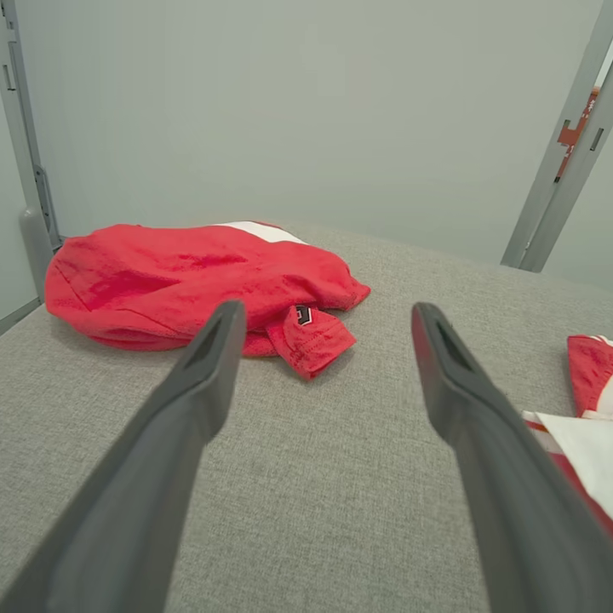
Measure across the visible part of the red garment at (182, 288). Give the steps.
Physical size ≈ 19.4 cm
Edges: (49, 267), (320, 310)
Size in pixels = √((320 − 49)² + (310 − 267)²) = 274 px
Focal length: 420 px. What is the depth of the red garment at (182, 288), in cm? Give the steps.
Depth = focal length × physical size ÷ size in pixels = 420 × 19.4 ÷ 274 = 29.7 cm
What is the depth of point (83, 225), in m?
0.911
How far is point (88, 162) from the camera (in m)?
0.834
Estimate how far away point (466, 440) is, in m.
0.074
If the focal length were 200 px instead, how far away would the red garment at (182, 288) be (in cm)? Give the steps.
Depth = focal length × physical size ÷ size in pixels = 200 × 19.4 ÷ 274 = 14.2 cm
